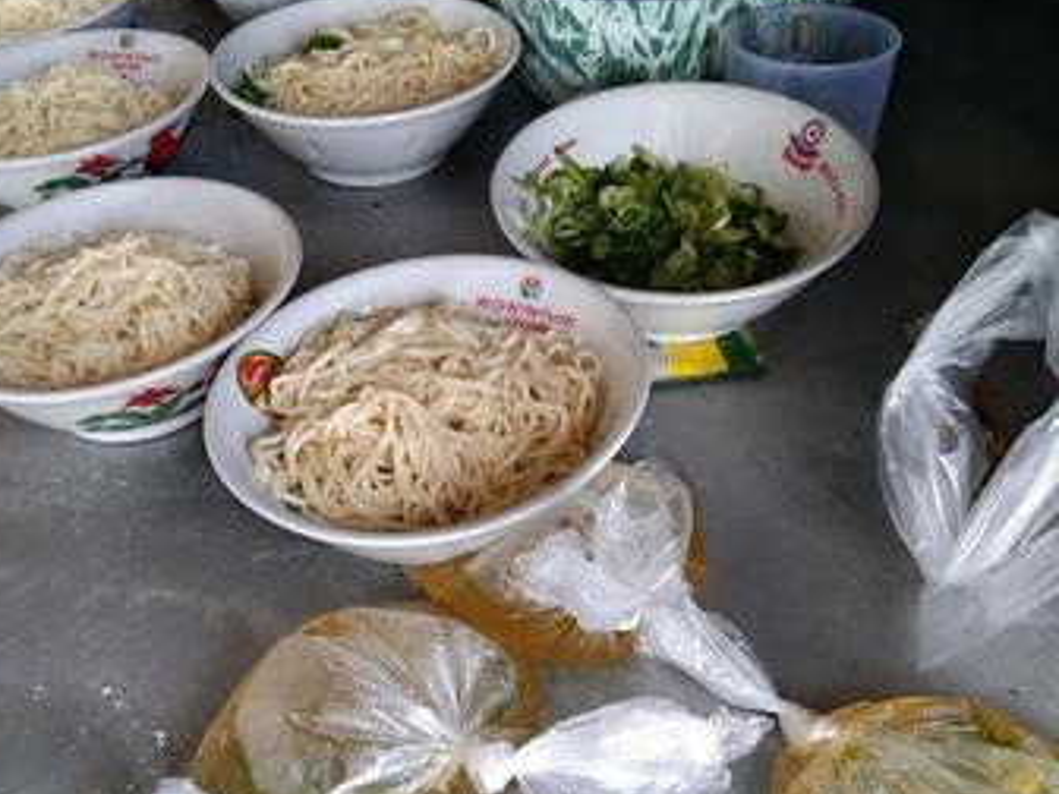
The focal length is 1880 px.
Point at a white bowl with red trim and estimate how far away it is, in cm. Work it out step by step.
Pixel: (423, 288)
Edge pixels: (206, 436), (641, 338)
Size in pixels = sqrt((641 - 206)^2 + (436 - 338)^2) = 446 px
True size ≈ 19.5 cm
Distance = focal length * true size / size in pixels = 1880 * 19.5 / 446 = 82.2 cm
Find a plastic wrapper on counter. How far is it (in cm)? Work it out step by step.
Pixel: (445, 738)
Edge pixels: (219, 719), (748, 751)
Size in pixels = sqrt((748 - 219)^2 + (751 - 719)^2) = 530 px
True size ≈ 19.8 cm
Distance = focal length * true size / size in pixels = 1880 * 19.8 / 530 = 70.2 cm
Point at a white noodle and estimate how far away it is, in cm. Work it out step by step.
Pixel: (423, 417)
Edge pixels: (253, 442), (597, 395)
Size in pixels = sqrt((597 - 253)^2 + (442 - 395)^2) = 347 px
True size ≈ 14.8 cm
Distance = focal length * true size / size in pixels = 1880 * 14.8 / 347 = 80.2 cm
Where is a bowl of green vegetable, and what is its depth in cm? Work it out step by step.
Pixel: (688, 200)
Edge pixels: (493, 190), (877, 209)
Size in pixels = sqrt((877 - 493)^2 + (209 - 190)^2) = 384 px
True size ≈ 18.0 cm
Distance = focal length * true size / size in pixels = 1880 * 18.0 / 384 = 88.1 cm
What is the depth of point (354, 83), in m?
1.007
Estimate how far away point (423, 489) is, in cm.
78.9
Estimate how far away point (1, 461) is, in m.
0.884
